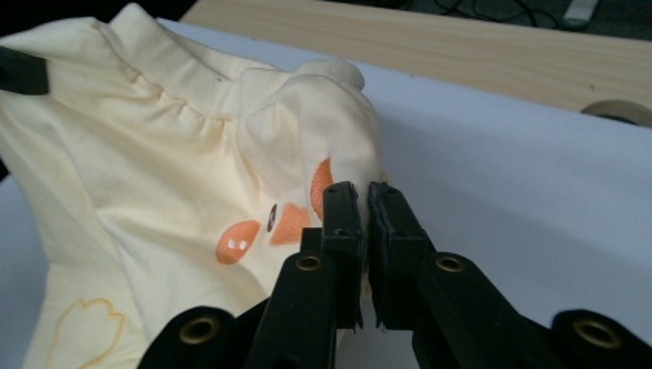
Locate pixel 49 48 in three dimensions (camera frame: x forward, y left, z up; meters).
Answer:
(0.197, 0.164, 0.081)

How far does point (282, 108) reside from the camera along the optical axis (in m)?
0.16

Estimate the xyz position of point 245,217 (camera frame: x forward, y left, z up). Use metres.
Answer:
(0.195, 0.047, -0.019)

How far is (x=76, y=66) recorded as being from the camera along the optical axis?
20.1 centimetres

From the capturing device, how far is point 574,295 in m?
0.18

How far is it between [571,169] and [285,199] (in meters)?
0.18

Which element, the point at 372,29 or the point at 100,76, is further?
the point at 372,29

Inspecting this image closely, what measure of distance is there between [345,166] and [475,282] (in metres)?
0.07

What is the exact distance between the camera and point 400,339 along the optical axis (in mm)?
201

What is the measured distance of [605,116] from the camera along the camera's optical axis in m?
0.24

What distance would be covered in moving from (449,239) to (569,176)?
0.279 feet

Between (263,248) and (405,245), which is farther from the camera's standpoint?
(263,248)

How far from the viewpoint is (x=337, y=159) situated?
0.13m

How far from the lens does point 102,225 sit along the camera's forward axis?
201mm

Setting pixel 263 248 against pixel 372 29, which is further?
pixel 372 29

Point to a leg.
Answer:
[88,326]

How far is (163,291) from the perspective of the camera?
17.1 centimetres

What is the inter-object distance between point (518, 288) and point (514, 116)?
0.12 meters
